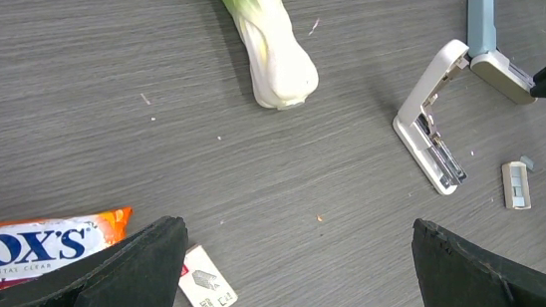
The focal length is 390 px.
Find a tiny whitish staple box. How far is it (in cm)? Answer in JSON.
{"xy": [204, 286], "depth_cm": 30.3}
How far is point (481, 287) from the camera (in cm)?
9.3
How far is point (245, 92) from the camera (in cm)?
36.1
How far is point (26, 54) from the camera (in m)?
0.29
